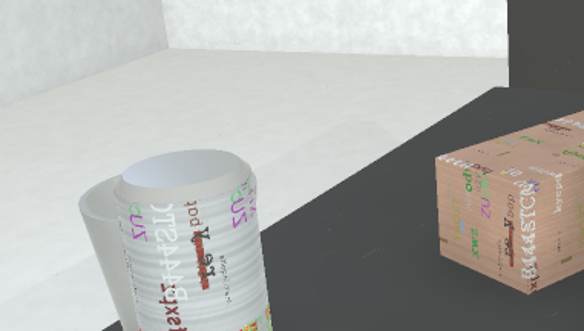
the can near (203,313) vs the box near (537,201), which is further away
the box
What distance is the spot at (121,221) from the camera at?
roughly 14.3 in
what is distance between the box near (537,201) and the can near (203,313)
roughly 8.8 in
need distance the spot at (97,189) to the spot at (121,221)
roughly 4.9 in
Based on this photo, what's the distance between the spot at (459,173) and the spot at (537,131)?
roughly 3.1 in
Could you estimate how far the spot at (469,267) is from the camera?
roughly 22.0 in
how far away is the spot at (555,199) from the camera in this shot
roughly 20.2 in
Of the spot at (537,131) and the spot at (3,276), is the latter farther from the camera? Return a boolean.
true
